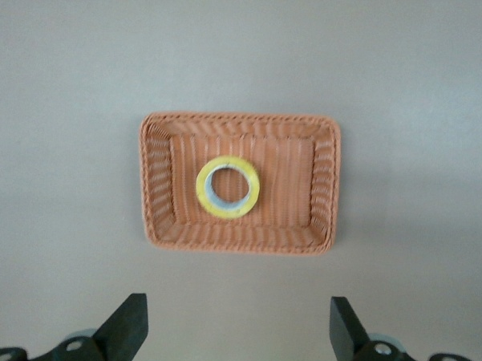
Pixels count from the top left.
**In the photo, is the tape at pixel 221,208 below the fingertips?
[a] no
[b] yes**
[a]

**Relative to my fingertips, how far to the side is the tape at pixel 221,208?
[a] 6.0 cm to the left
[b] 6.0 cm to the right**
[a]

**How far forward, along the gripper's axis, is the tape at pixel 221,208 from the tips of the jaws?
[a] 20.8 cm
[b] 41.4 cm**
[b]

